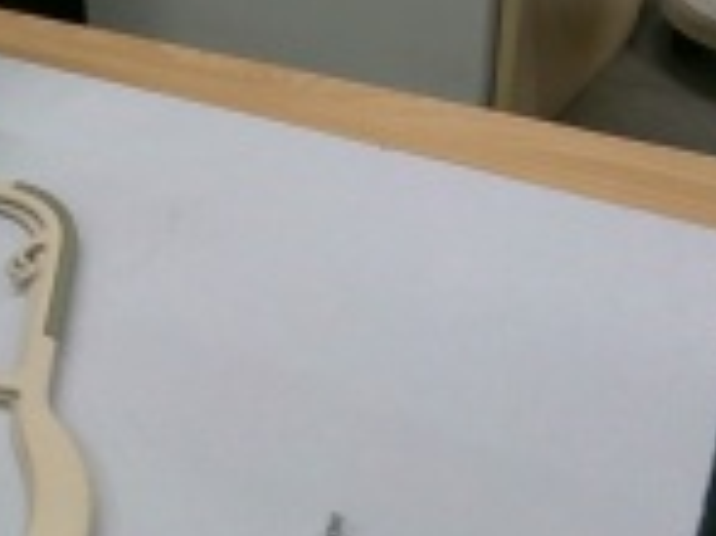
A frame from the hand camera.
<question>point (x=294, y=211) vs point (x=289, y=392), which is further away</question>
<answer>Point (x=294, y=211)</answer>
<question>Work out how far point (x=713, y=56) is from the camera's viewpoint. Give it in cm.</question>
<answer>202.7 cm</answer>
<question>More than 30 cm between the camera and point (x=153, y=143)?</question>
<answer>Yep</answer>
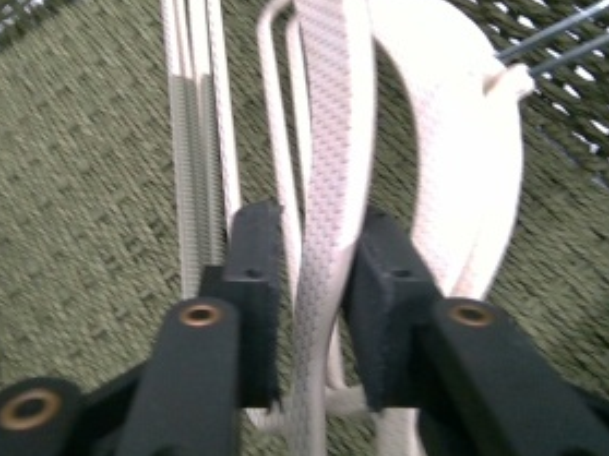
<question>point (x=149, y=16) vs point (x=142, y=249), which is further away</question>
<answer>Point (x=149, y=16)</answer>
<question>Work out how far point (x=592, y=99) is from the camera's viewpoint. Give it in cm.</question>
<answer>18.0 cm</answer>
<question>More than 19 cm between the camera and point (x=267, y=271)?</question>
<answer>Nope</answer>
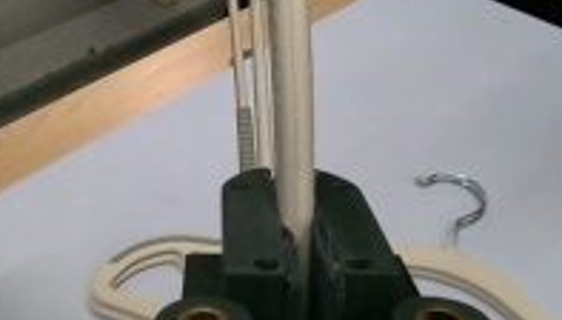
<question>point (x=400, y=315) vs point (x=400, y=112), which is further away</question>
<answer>Point (x=400, y=112)</answer>
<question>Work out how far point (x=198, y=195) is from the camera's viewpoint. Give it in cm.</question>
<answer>46.2 cm</answer>
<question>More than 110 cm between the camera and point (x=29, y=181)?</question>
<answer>Nope</answer>
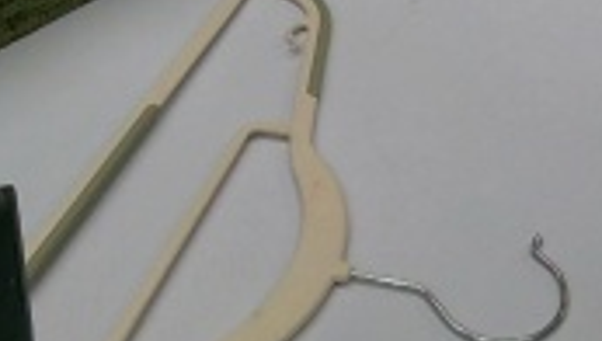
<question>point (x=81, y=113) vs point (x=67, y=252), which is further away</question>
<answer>Point (x=81, y=113)</answer>
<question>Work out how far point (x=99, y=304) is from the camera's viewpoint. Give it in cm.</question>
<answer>29.1 cm</answer>
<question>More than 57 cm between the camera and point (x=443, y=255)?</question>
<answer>Nope</answer>
